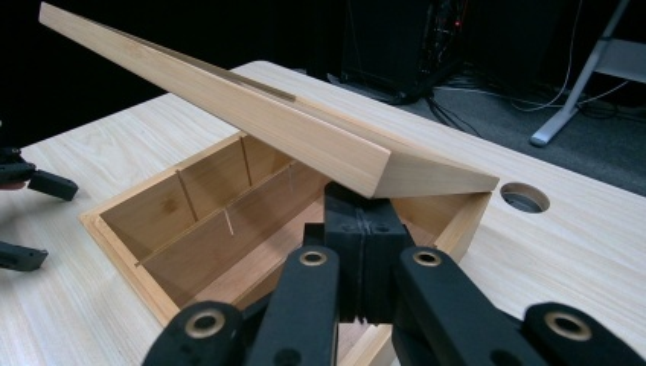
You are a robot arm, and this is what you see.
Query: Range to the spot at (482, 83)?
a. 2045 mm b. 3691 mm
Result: a
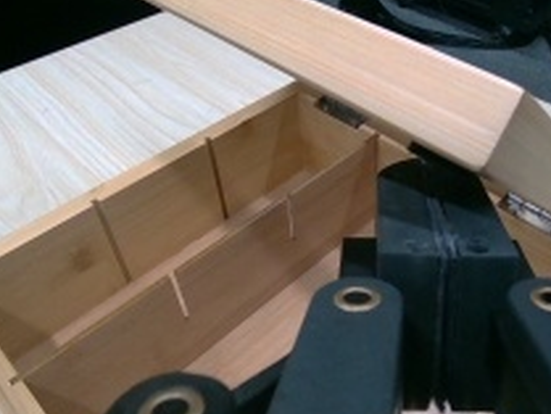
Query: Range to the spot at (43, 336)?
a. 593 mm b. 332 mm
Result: b
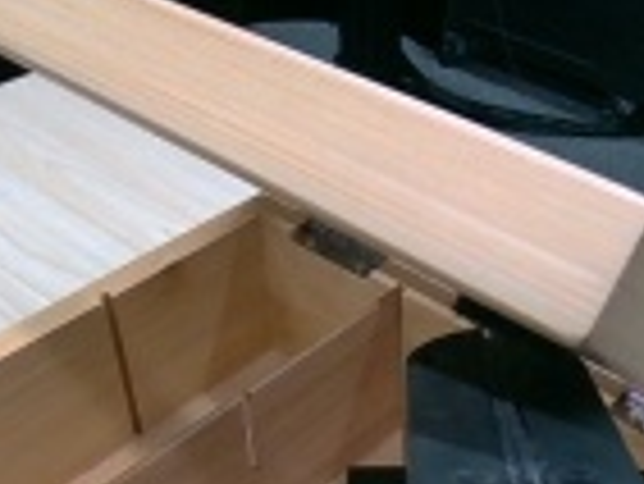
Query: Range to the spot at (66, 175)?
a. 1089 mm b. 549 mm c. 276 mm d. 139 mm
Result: b
